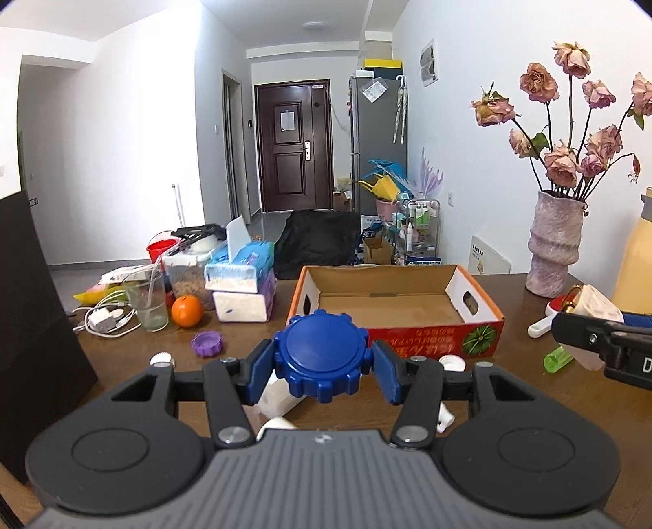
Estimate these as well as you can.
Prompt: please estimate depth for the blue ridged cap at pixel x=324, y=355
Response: Approximately 14.2 centimetres

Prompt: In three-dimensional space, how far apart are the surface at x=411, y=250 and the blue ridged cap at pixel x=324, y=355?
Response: Approximately 217.9 centimetres

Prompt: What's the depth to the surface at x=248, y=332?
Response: Approximately 54.5 centimetres

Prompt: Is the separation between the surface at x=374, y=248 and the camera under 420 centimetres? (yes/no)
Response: Yes

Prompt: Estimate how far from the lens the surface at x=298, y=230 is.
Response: Approximately 193.5 centimetres

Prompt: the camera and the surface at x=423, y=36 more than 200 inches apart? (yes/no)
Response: No

